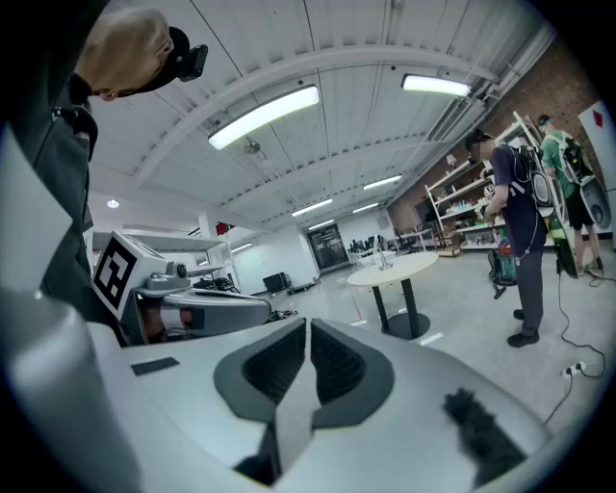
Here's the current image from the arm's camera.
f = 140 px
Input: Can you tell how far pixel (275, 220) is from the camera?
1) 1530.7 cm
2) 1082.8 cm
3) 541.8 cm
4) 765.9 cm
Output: 3) 541.8 cm
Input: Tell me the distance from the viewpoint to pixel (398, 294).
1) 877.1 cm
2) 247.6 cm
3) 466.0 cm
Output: 2) 247.6 cm
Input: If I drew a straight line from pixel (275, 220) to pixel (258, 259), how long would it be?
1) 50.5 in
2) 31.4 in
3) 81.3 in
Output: 3) 81.3 in
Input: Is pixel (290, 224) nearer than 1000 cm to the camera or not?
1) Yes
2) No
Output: 1) Yes
